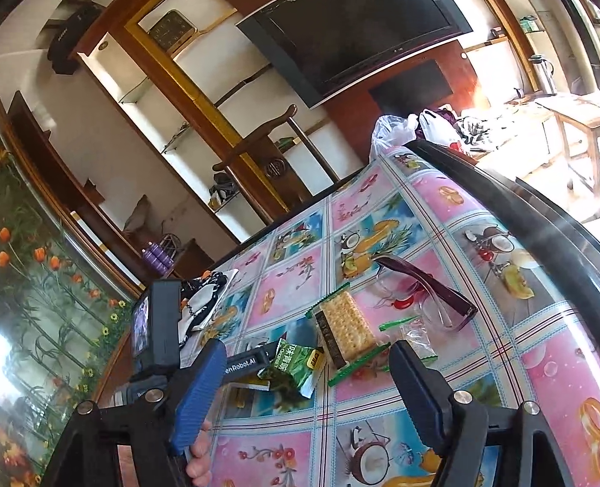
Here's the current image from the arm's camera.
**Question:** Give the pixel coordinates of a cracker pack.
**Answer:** (345, 324)

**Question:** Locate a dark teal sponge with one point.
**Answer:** I don't see any dark teal sponge in this image.

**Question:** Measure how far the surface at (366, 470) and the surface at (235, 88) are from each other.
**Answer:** around 1.653 m

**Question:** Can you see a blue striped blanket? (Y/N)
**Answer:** N

